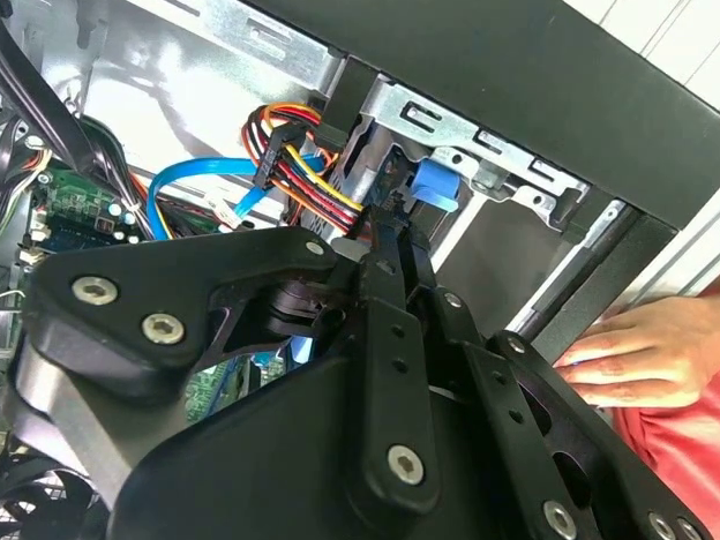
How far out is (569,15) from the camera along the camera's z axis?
0.117m

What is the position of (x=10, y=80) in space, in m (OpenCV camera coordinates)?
(-0.115, -0.063, 0.148)

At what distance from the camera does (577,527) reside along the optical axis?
0.213 feet

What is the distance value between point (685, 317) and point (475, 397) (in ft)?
1.353

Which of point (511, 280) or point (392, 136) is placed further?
point (511, 280)

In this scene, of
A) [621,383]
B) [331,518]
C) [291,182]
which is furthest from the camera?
[621,383]

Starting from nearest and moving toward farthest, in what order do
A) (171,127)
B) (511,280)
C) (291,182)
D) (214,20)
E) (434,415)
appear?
(434,415)
(214,20)
(291,182)
(511,280)
(171,127)

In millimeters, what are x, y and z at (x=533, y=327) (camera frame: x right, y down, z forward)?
(69, 23, 182)

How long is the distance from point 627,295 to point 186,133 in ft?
1.300

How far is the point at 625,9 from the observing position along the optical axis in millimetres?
283

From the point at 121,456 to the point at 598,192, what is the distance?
153mm

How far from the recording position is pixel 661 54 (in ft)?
0.989

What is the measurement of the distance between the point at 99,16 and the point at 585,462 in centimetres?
24.7

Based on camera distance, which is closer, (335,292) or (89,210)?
(335,292)

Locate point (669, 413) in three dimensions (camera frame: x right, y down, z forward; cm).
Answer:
(39.5, 18.3, 57.9)

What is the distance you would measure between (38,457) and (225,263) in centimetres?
36.5

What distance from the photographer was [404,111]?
0.427ft

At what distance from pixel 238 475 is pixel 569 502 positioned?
0.049 meters

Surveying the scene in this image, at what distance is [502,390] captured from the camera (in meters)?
0.089

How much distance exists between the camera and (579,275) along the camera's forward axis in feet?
0.559

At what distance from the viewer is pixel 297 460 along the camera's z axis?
64 mm

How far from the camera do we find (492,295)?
8.99 inches

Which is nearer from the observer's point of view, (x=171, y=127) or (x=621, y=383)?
(x=171, y=127)
